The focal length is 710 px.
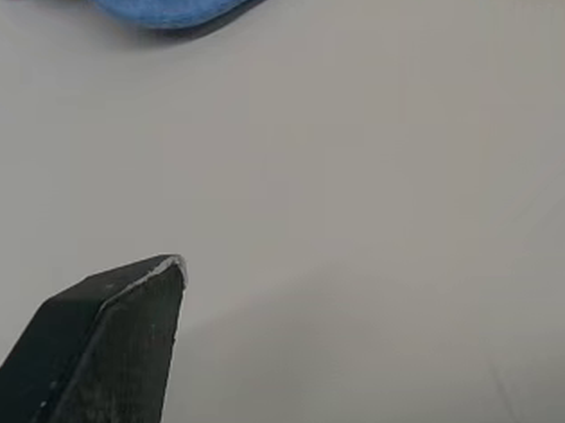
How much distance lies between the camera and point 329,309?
12.5 centimetres

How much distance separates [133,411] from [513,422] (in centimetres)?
5.8

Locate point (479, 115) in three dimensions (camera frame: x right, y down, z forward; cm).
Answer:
(4.2, -2.1, 14.9)

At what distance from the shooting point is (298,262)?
0.133m

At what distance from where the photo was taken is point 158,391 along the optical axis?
91 millimetres

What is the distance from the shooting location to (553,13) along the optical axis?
0.161m

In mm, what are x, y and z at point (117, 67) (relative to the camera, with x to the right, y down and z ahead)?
(-42, -37, 186)

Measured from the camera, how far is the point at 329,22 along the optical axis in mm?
177

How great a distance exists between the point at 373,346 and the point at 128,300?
0.167 ft

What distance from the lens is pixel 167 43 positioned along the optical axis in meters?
0.186

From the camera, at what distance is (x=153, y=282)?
9.1 cm

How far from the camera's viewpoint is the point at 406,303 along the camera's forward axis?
122 millimetres

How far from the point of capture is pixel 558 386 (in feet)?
0.350

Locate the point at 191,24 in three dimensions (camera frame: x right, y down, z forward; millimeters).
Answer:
(-23, -47, 180)
